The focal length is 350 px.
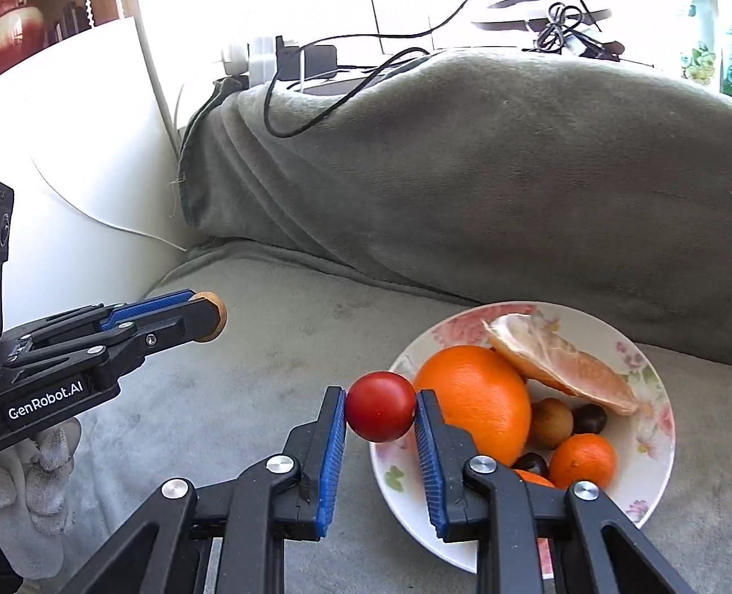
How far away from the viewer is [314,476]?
0.072 m

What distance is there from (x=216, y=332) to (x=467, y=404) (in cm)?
12.3

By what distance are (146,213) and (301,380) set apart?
1.127 feet

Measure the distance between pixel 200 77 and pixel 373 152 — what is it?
36.2 cm

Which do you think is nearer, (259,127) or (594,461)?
(594,461)

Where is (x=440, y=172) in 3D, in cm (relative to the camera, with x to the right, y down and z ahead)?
(4.7, -8.1, 21.0)

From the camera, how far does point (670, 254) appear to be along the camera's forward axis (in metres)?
0.160

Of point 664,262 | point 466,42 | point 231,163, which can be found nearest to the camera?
point 664,262

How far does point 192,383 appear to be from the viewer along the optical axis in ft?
0.896

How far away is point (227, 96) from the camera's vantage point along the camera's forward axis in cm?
32.6

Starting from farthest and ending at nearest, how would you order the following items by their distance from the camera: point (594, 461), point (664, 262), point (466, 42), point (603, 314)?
point (466, 42), point (603, 314), point (664, 262), point (594, 461)

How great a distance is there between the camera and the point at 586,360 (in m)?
0.168

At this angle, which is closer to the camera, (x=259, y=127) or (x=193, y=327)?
(x=193, y=327)

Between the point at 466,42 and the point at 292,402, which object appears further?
the point at 466,42

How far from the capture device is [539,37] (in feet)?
0.658

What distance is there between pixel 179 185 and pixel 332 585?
43.0cm

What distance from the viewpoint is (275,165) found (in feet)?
0.998

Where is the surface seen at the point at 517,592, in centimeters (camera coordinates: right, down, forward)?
(2.4, 4.7, 3.6)

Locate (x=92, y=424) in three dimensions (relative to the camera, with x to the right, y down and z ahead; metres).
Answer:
(-0.271, 0.121, 0.245)

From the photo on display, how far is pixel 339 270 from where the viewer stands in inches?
13.93

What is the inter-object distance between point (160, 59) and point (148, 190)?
191mm

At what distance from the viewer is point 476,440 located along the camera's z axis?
134 mm

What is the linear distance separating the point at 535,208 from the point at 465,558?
0.198m
